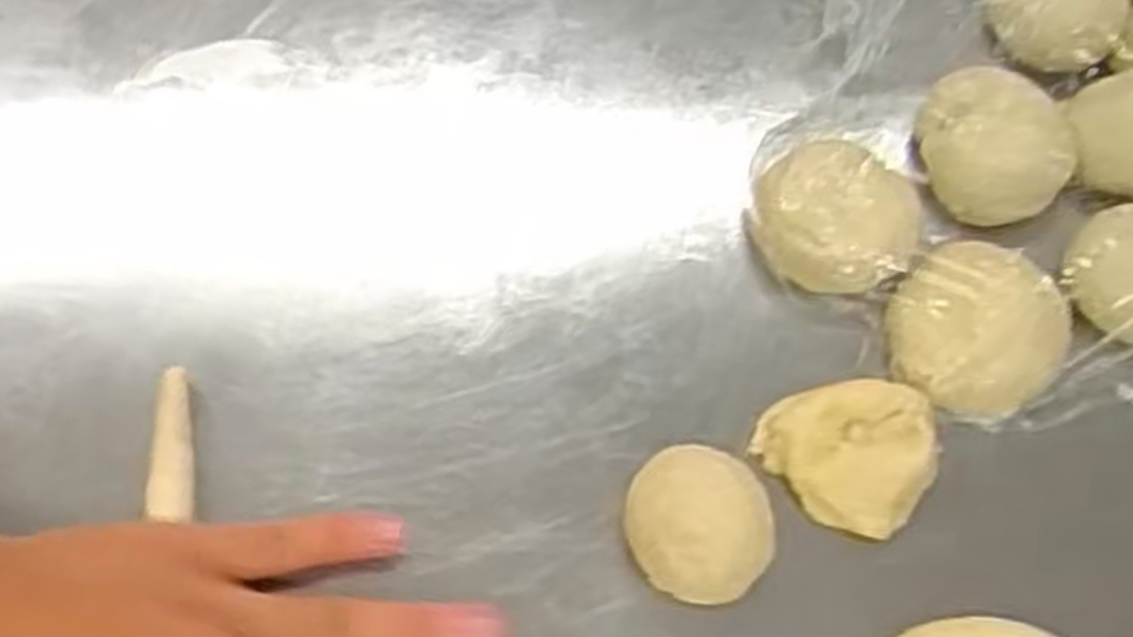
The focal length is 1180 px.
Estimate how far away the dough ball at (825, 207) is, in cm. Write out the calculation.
Opposite edges: (745, 216), (924, 216)
Real span ≈ 6.2 cm
Span in pixels = 924 - 745 = 179 px
Distance from the camera = focal length · real span / span in pixels = 1180 · 6.2 / 179 = 40.9 cm
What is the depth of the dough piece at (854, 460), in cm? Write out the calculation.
Opposite edges: (747, 453), (939, 453)
Real span ≈ 6.2 cm
Span in pixels = 939 - 747 = 192 px
Distance from the camera = focal length · real span / span in pixels = 1180 · 6.2 / 192 = 38.1 cm
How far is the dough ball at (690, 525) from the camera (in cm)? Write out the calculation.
Opposite edges: (699, 445), (699, 607)
Real span ≈ 5.0 cm
Span in pixels = 607 - 445 = 162 px
Distance from the camera = focal length · real span / span in pixels = 1180 · 5.0 / 162 = 36.4 cm
